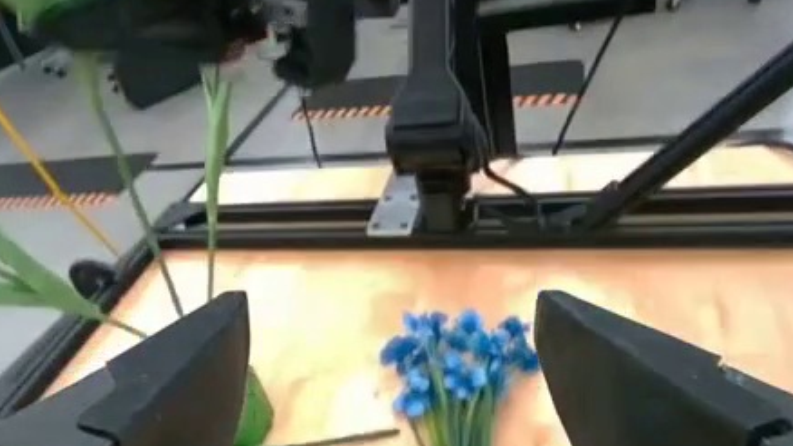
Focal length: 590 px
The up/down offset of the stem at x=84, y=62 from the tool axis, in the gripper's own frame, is 0.035m up.
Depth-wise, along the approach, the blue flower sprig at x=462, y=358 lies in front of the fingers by 0.299m.
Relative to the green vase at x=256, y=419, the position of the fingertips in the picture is higher.
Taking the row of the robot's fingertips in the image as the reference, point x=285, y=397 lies below it.
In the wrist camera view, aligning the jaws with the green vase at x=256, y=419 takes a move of 0.077m to the left and 0.247m down.
